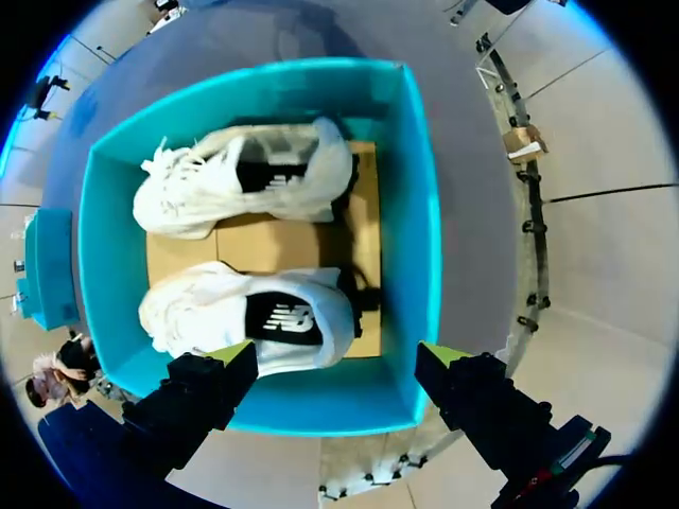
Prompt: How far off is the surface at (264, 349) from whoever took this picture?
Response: Roughly 20.8 cm.

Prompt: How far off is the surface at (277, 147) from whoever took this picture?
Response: Roughly 20.0 cm.

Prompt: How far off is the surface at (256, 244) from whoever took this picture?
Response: Roughly 26.7 cm.

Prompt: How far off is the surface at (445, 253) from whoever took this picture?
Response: Roughly 27.7 cm.

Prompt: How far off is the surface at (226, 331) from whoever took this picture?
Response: Roughly 15.8 cm.

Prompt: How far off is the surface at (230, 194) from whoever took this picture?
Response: Roughly 16.2 cm.

